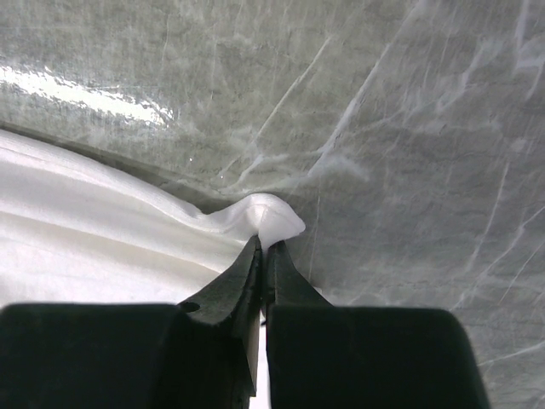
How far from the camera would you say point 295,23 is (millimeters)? Point 295,23 sits about 102 millimeters away.
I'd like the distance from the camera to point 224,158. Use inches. Around 5 inches.
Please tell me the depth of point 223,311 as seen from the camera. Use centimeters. It's 7 centimeters away.
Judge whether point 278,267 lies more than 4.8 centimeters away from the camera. Yes
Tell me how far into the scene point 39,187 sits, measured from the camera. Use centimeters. It's roughly 13 centimeters from the lens.
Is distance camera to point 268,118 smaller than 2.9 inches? No
